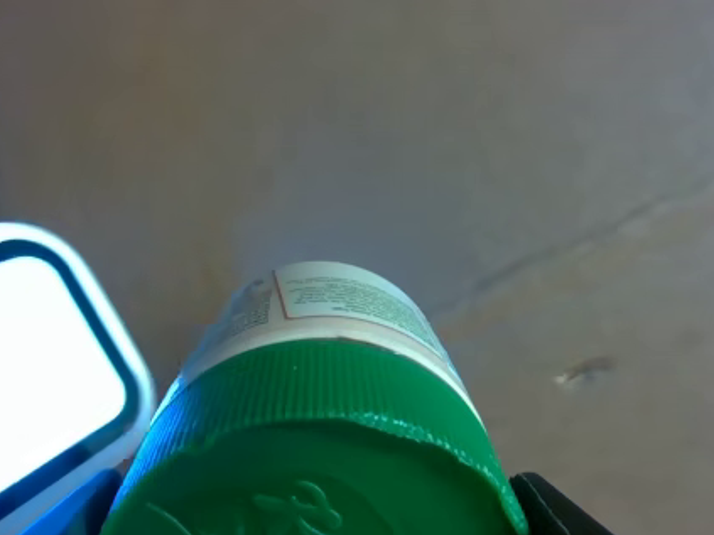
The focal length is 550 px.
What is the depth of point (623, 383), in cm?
18.9
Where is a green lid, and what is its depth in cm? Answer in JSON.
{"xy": [314, 495], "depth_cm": 6.9}
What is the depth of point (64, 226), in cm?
26.6
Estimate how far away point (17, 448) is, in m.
0.153
